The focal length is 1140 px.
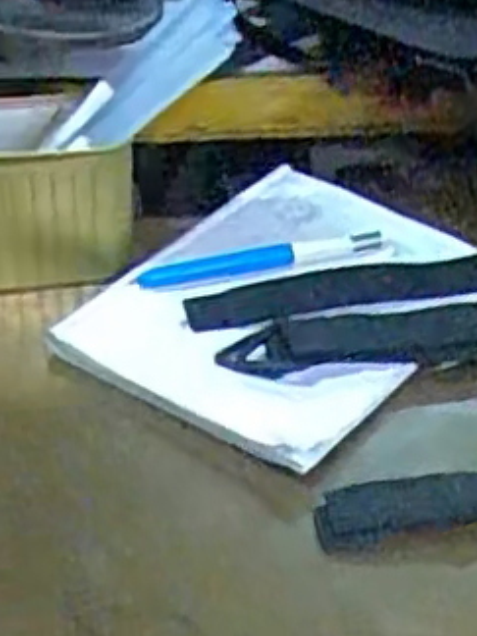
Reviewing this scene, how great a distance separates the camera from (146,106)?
528 mm

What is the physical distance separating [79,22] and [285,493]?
25.2cm

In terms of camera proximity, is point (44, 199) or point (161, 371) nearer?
point (161, 371)

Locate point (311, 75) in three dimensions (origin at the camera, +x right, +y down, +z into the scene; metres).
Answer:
(0.041, -0.135, 0.646)

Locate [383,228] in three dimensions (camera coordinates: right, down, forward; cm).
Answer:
(7.6, -4.6, 60.0)

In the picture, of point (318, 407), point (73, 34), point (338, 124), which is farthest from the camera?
point (338, 124)

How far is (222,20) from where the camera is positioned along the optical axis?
0.527 meters

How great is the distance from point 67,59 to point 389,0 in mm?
166

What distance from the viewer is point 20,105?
56.3cm

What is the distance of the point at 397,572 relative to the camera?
44.3 cm

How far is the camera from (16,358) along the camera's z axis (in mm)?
578

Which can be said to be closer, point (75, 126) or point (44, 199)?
point (75, 126)

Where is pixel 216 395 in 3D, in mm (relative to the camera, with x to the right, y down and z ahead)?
(-10, 36, 518)

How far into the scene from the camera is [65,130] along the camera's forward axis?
0.542 meters

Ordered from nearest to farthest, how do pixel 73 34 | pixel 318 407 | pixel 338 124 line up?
pixel 318 407 < pixel 73 34 < pixel 338 124

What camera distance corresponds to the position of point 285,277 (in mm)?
579

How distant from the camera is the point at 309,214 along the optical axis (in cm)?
62.7

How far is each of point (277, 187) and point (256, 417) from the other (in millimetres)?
171

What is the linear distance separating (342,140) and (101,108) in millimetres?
200

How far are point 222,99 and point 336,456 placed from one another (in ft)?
0.813

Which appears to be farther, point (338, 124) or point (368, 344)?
point (338, 124)

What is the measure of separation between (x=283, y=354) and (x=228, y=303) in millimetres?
51

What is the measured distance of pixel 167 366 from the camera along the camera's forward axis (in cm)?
54.1
